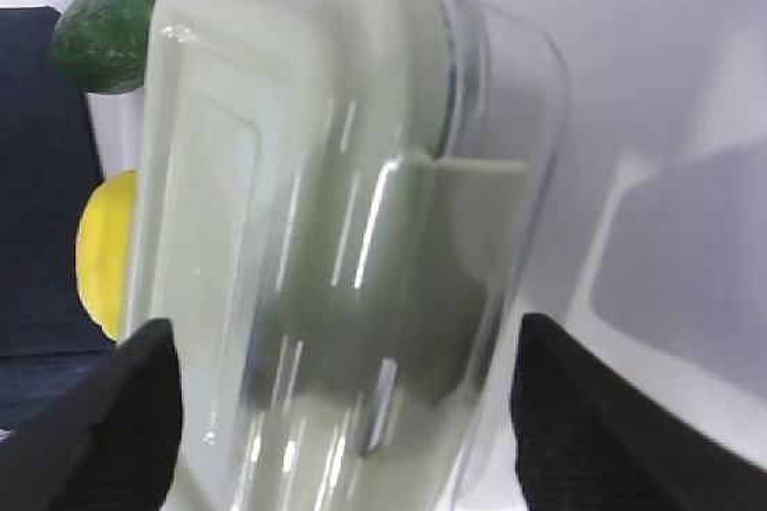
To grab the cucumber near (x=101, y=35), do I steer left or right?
left
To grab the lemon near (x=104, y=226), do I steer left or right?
left
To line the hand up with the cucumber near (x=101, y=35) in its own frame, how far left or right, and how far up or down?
left: 8.8 centimeters and up: 2.8 centimeters
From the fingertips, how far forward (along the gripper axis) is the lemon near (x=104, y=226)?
14.1 centimeters
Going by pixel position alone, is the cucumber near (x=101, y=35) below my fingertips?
no
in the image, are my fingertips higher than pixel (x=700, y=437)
yes
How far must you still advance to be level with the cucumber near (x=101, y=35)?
17.1 centimeters
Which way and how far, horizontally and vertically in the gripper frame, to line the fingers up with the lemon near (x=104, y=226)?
left: 8.8 centimeters and down: 3.9 centimeters
